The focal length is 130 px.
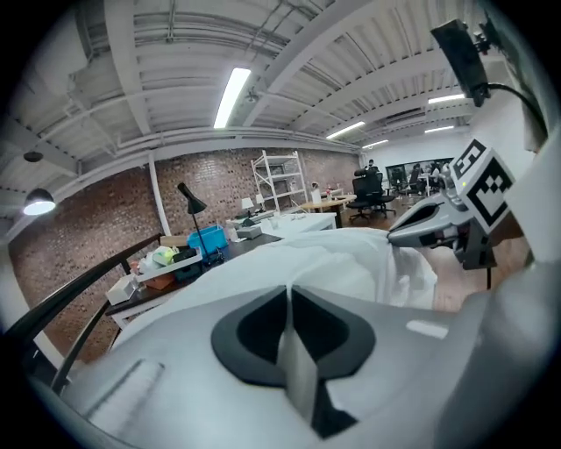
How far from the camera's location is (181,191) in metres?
0.604

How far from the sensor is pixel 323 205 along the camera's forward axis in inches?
72.47

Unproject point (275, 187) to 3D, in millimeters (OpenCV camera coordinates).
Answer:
(-223, -903, 3441)

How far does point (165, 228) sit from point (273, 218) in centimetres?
223.1

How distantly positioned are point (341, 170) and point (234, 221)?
4906mm

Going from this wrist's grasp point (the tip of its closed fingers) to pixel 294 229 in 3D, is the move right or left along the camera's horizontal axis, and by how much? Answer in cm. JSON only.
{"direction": "right", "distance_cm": 7.4}

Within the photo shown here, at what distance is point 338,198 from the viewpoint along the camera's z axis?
6.780 ft

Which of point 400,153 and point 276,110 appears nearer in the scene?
point 276,110

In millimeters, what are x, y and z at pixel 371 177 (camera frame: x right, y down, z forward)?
(2171, -1093, 2885)

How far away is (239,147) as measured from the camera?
9.288 ft

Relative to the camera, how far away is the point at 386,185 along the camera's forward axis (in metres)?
4.972

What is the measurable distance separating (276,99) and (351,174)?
16.218 feet

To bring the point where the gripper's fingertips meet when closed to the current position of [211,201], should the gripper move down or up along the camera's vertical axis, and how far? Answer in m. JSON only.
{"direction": "up", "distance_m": 0.473}

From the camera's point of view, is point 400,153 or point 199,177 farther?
point 400,153

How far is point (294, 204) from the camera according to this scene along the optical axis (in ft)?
12.270

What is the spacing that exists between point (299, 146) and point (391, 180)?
14.195 feet

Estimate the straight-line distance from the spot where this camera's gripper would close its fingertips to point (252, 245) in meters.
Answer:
0.820

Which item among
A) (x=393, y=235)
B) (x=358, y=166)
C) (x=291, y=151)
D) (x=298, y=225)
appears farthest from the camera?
(x=358, y=166)

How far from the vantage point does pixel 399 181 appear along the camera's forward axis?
4.466m

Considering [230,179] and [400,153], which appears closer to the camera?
[230,179]

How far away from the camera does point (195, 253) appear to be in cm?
65.9

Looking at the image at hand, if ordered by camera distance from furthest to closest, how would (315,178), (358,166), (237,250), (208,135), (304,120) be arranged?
1. (358,166)
2. (315,178)
3. (304,120)
4. (208,135)
5. (237,250)

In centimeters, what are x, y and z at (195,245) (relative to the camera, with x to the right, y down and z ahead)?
(-66.4, 18.0, 88.5)

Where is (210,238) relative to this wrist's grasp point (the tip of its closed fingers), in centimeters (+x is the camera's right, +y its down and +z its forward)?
(-56.8, 7.5, 82.6)

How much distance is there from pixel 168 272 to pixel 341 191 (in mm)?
4843

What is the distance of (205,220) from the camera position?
2492 millimetres

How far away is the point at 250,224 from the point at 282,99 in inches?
86.80
